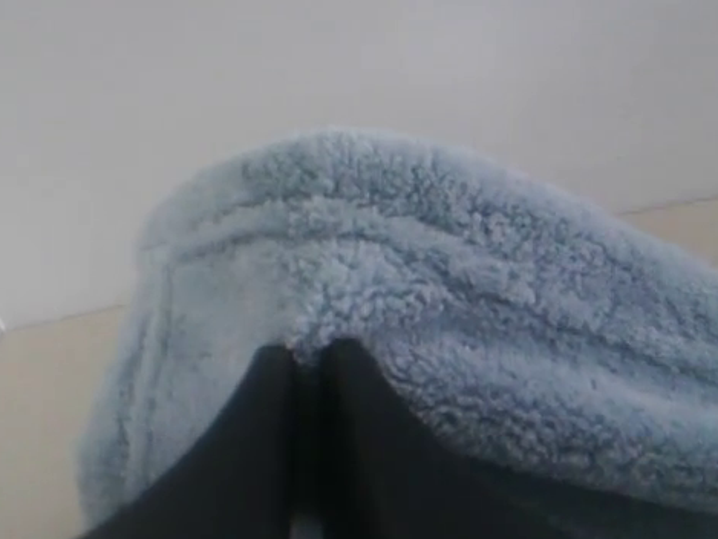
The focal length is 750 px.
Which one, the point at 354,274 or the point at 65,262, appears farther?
the point at 65,262

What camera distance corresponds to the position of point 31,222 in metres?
0.682

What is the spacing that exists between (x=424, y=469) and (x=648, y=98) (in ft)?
1.859

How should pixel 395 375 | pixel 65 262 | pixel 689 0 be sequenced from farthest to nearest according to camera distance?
pixel 65 262, pixel 689 0, pixel 395 375

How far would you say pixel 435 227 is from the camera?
130mm

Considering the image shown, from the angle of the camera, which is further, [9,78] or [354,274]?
[9,78]

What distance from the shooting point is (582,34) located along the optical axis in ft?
1.804

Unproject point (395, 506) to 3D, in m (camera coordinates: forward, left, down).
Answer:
(0.072, -0.003, 0.022)

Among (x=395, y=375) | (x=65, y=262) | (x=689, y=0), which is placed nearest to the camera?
(x=395, y=375)

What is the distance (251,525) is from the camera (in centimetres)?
6.6

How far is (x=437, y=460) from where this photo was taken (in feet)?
0.271

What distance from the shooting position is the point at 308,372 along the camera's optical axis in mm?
113

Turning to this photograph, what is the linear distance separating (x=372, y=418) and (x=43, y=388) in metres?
0.658

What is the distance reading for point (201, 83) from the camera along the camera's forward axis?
588 millimetres

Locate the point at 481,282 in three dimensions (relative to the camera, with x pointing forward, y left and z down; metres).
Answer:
(0.128, -0.020, 0.002)

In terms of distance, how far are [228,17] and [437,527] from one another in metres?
0.537

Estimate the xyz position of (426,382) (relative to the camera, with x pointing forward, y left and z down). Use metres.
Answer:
(0.119, -0.010, 0.017)

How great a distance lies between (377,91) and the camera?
1.925ft

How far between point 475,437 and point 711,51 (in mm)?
528

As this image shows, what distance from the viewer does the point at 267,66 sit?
576mm

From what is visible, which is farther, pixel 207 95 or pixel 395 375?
pixel 207 95

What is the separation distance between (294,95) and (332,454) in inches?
20.42

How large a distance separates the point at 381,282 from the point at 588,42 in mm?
490
